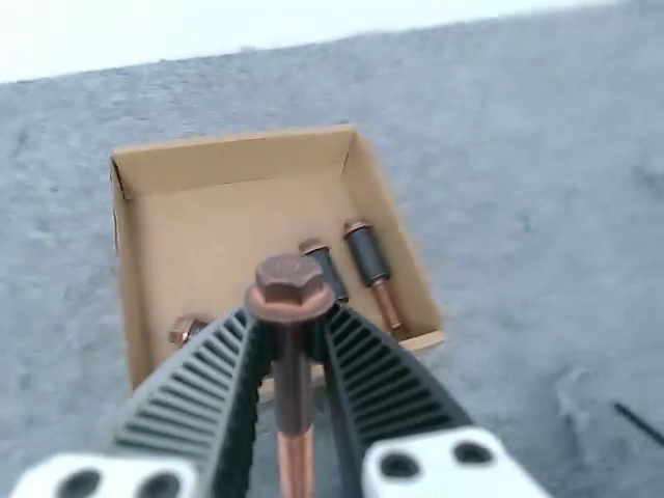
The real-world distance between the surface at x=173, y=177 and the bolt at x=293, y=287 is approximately 22 centimetres.
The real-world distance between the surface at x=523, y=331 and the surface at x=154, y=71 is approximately 33 centimetres.
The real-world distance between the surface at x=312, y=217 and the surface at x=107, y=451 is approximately 25 centimetres.
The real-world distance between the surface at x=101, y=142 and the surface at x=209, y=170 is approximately 9 centimetres.
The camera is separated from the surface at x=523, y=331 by 30 centimetres.
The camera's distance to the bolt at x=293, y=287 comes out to 10 centimetres.
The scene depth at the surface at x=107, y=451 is 8 centimetres.
